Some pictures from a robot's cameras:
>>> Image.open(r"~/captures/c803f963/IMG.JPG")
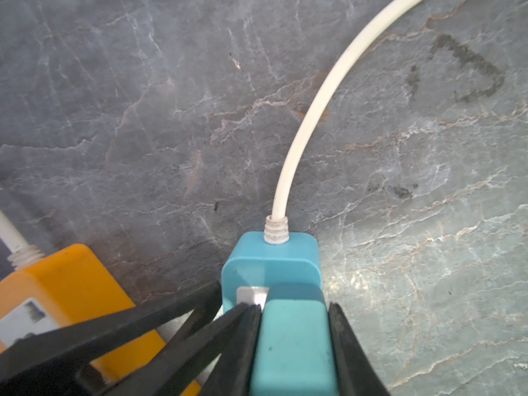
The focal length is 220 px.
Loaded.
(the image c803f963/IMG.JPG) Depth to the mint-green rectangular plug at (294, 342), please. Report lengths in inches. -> Around 2.9 inches
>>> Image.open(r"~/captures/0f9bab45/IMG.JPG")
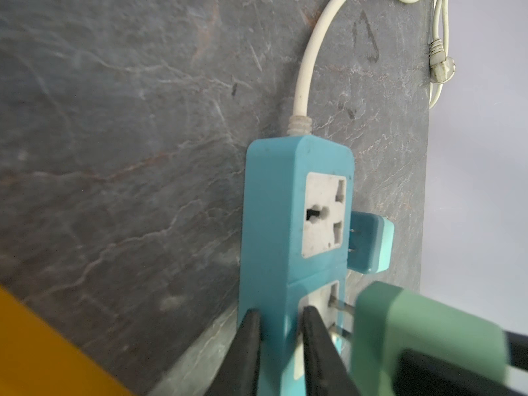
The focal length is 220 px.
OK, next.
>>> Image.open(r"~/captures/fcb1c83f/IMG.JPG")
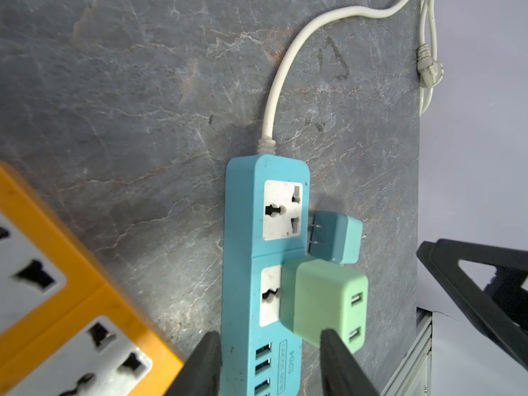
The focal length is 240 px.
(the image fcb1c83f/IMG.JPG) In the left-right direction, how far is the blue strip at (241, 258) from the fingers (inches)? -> 0.5 inches to the left
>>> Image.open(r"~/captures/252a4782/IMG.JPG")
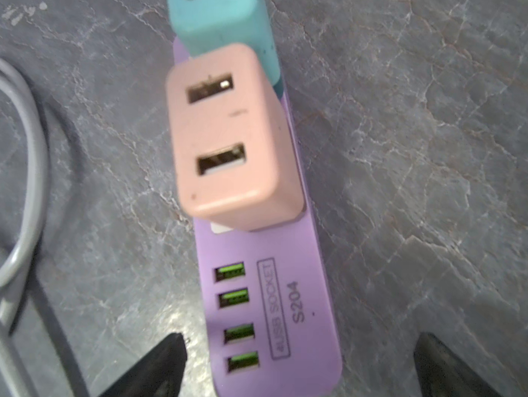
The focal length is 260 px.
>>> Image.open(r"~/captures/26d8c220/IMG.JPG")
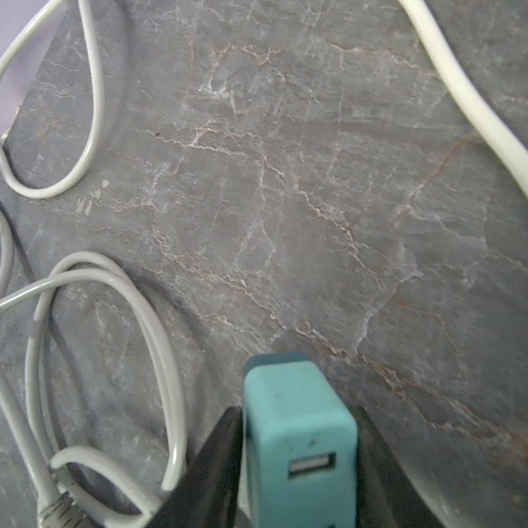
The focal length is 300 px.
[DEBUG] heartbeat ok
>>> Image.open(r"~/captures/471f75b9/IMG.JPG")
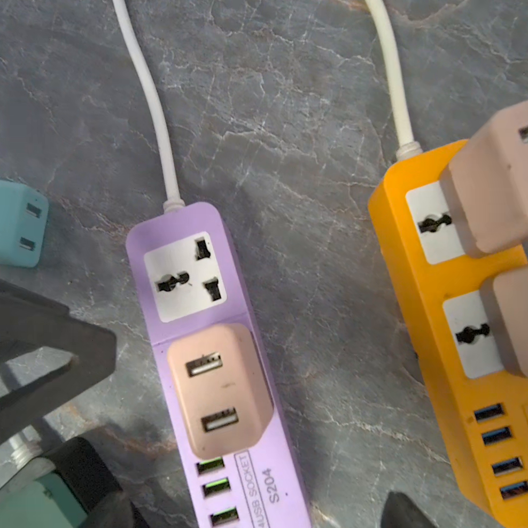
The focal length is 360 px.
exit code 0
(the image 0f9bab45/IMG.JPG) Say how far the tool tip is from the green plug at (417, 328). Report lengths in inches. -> Around 2.1 inches
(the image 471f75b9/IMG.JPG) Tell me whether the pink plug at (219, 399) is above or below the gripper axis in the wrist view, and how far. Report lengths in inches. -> 0.3 inches up
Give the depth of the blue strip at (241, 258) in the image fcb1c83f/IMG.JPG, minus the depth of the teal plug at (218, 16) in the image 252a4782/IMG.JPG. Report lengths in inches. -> 2.9 inches
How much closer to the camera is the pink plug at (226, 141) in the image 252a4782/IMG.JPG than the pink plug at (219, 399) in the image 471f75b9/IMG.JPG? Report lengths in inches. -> 2.4 inches
